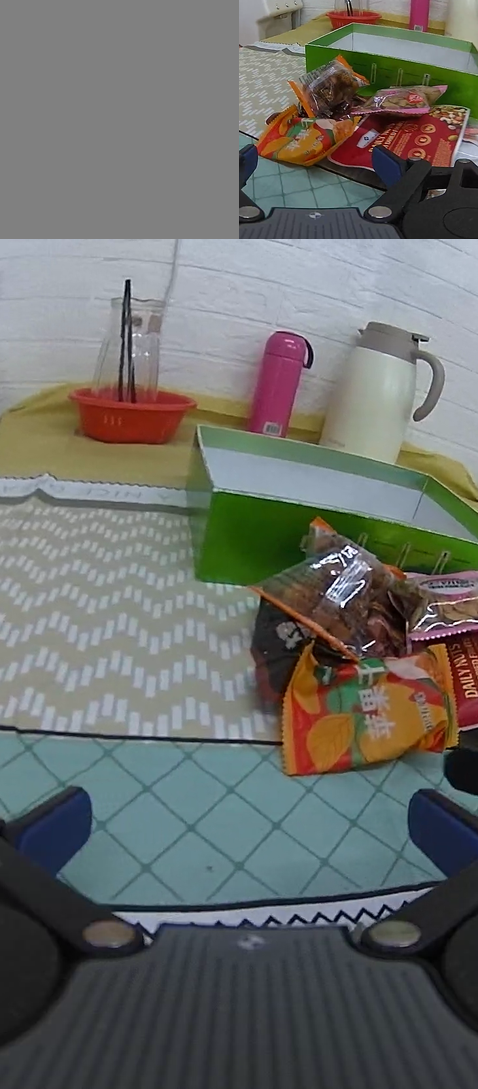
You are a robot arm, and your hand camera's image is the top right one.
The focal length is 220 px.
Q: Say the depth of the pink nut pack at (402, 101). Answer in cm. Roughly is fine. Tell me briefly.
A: 22 cm or so.
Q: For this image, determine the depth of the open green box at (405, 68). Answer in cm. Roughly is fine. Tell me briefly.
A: Depth: 29 cm.
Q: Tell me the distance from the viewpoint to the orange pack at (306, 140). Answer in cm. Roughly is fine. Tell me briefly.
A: 21 cm from the camera.
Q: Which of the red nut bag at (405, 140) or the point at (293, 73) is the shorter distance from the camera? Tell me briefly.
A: Should be the red nut bag at (405, 140).
